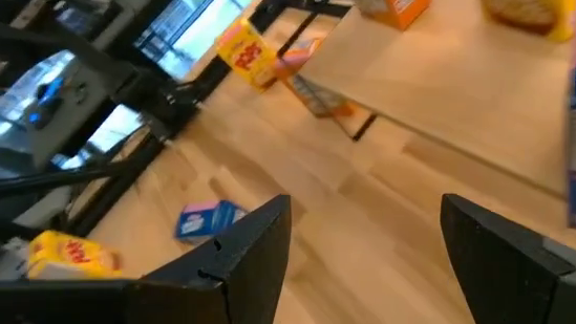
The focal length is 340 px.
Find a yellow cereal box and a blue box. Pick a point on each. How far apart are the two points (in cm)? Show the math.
Yellow cereal box: pixel (243, 49), depth ~ 61.3 cm
Blue box: pixel (207, 218), depth ~ 37.2 cm
Difference across the image ~ 25.7 cm
Depth difference = 61.3 - 37.2 = 24.1 cm
Total distance = sqrt(difference across the image**2 + depth difference**2) = sqrt(25.7**2 + 24.1**2) = 35.2 cm
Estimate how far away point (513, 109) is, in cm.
23.5
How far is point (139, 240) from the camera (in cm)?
63.3
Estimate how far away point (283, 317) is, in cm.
40.9
